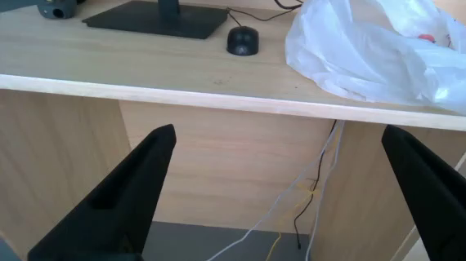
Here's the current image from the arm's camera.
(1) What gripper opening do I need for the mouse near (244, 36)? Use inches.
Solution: 1.9 in.
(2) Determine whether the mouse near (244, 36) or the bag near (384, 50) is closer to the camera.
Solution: The bag.
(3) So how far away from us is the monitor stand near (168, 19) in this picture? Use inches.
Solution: 19.5 in.
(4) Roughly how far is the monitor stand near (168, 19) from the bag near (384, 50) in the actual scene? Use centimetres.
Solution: 40.0 cm.
